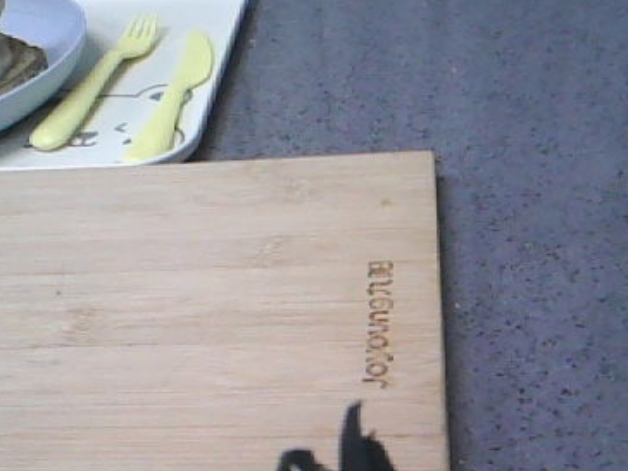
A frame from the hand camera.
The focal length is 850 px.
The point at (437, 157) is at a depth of 17 in.
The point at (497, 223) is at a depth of 15 in.
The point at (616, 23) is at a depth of 21 in.
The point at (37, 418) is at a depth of 12 in.
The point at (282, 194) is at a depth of 16 in.
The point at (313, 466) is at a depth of 4 in.
